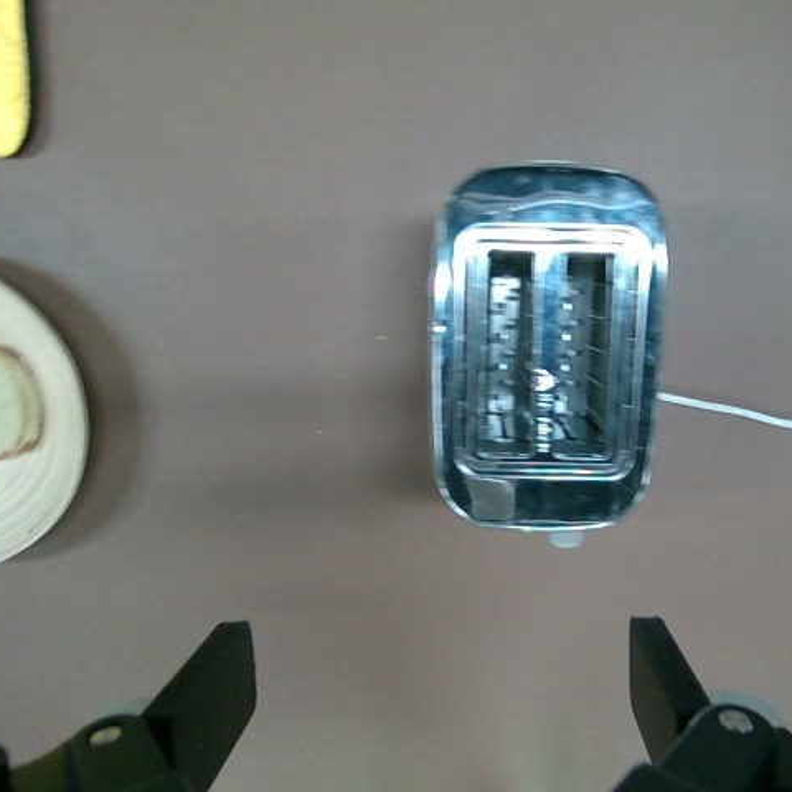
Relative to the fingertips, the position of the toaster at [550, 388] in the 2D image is higher.
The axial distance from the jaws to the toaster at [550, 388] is 27.3 centimeters.
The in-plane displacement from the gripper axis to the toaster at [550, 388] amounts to 5.8 centimeters right and 3.5 centimeters up.
